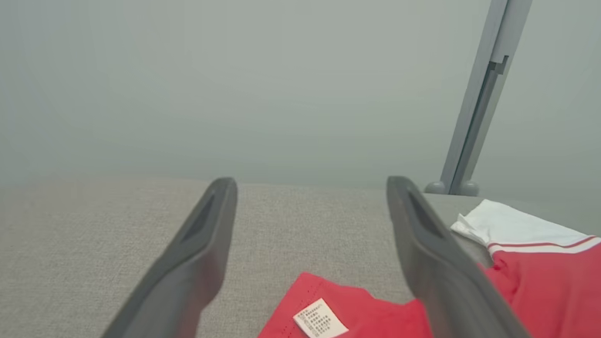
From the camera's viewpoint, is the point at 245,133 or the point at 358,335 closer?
the point at 358,335

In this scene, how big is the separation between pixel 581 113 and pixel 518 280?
58.5cm

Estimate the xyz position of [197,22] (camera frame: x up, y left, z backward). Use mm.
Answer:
(235, 164, -607)

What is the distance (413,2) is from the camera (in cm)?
60.8

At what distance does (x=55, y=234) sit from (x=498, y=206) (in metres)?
0.47

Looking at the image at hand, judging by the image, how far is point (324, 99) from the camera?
2.217ft

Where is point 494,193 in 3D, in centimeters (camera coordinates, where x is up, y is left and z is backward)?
(-5.2, -41.5, -78.5)

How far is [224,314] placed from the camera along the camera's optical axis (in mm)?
269

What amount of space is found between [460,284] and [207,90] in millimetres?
637

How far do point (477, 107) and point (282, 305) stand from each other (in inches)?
23.77

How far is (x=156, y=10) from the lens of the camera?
595 mm

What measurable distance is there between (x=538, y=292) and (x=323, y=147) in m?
0.47

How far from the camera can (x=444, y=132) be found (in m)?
0.72

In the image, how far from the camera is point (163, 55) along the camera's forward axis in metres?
0.63

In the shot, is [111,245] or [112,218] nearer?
[111,245]

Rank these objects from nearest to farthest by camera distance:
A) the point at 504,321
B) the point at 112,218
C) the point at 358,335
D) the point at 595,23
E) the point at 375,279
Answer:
the point at 504,321
the point at 358,335
the point at 375,279
the point at 112,218
the point at 595,23

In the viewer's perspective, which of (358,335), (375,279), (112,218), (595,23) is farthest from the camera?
(595,23)

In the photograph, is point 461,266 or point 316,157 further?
point 316,157

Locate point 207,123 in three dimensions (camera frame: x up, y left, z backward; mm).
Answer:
(82, 166, -683)

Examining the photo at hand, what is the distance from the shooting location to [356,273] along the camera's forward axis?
12.34 inches

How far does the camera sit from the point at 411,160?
29.07 inches

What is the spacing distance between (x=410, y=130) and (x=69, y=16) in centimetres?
60.6

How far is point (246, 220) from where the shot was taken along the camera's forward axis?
0.38m
